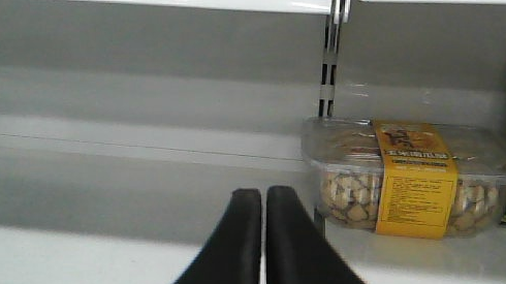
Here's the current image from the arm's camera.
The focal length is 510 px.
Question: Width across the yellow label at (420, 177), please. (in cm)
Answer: 7.4 cm.

